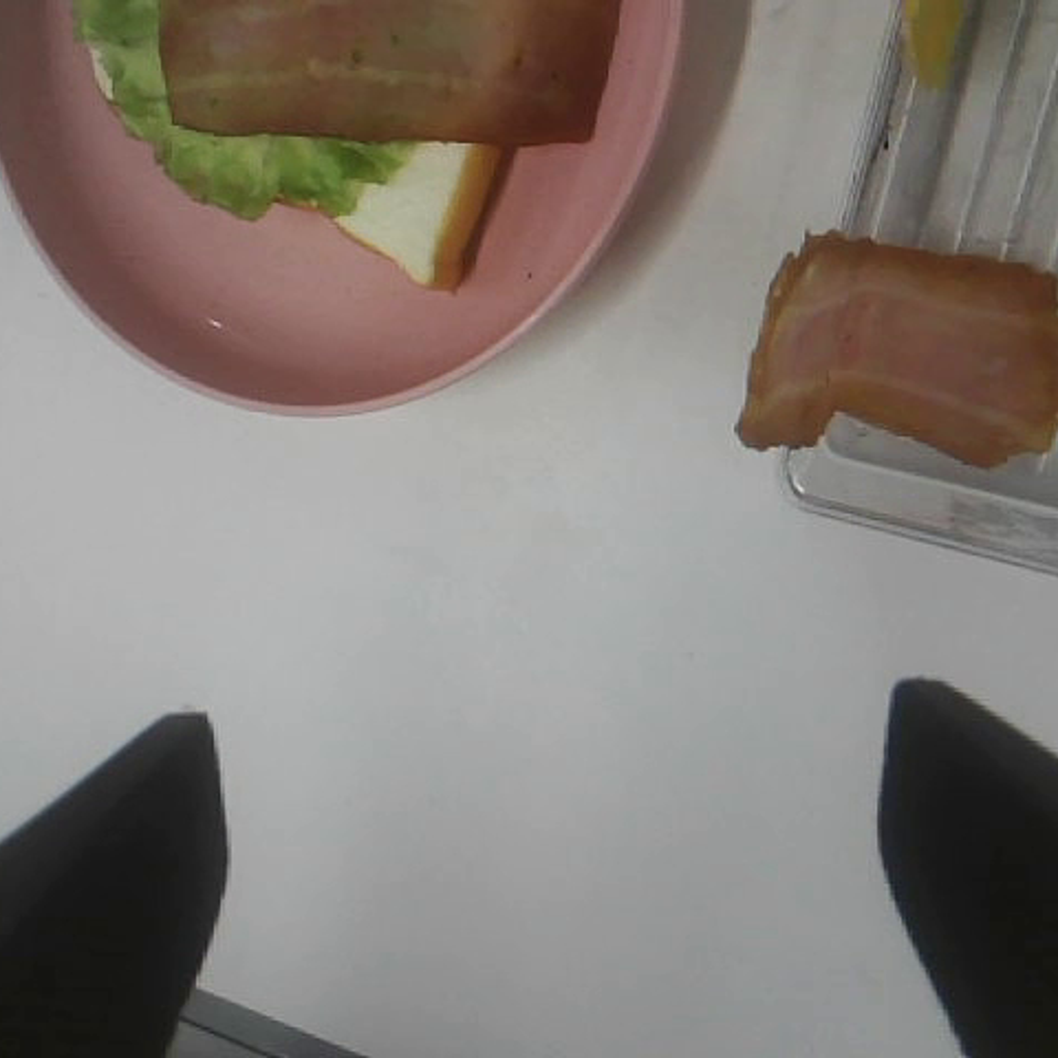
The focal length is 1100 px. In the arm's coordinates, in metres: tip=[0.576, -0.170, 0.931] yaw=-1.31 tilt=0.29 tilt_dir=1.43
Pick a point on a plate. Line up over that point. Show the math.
Plate: at (274, 314)
Where the gripper would land: (700, 432)
Error right in the picture ≈ -0.127 m
Error up in the picture ≈ 0.028 m
Picture right, in the arm's axes = (cos(yaw), sin(yaw)) = (cos(-1.31), sin(-1.31)) = (0.258, -0.966)
Picture up, in the arm's axes = (-sin(yaw), cos(yaw)) = (0.966, 0.258)
Move = error right × picture right + error up × picture up = -0.127 × (0.258, -0.966) + 0.028 × (0.966, 0.258) = (-0.006, 0.130) m
Goal = tip + move = (0.576, -0.170) + (-0.006, 0.130) = (0.570, -0.040) m
Length of the move = √((-0.006)² + 0.130²) = 0.130 m
Lined up before moving (within 0.02 m)? 0.130 ≥ 0.02, so no
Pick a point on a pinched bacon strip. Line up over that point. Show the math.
Pinched bacon strip: at (935, 347)
Where the gripper would land: (700, 432)
Error right in the picture ≈ 0.057 m
Error up in the picture ≈ 0.027 m
Picture right, in the arm's axes = (cos(yaw), sin(yaw)) = (cos(-1.31), sin(-1.31)) = (0.258, -0.966)
Picture up, in the arm's axes = (-sin(yaw), cos(yaw)) = (0.966, 0.258)
Move = error right × picture right + error up × picture up = 0.057 × (0.258, -0.966) + 0.027 × (0.966, 0.258) = (0.041, -0.048) m
Goal = tip + move = (0.576, -0.170) + (0.041, -0.048) = (0.617, -0.218) m
Length of the move = √(0.041² + (-0.048)²) = 0.063 m
Lined up before moving (within 0.02 m)? 0.063 ≥ 0.02, so no
